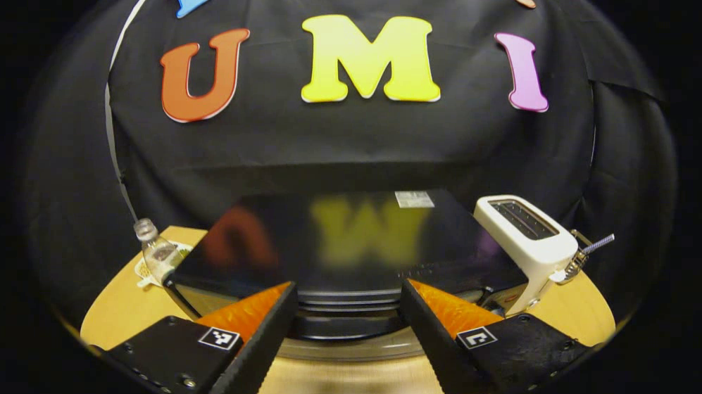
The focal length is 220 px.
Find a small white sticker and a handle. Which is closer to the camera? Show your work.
Small white sticker: at (414, 199), depth ≈ 26.8 cm
Handle: at (344, 324), depth ≈ 13.1 cm
Compare the depths: 13.1 < 26.8
Closer to the camera: handle
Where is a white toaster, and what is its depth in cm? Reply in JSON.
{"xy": [528, 240], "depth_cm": 21.2}
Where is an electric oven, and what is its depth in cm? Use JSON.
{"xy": [341, 248], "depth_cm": 18.5}
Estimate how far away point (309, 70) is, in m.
0.457
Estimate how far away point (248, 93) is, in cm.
46.4
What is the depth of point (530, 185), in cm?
53.5
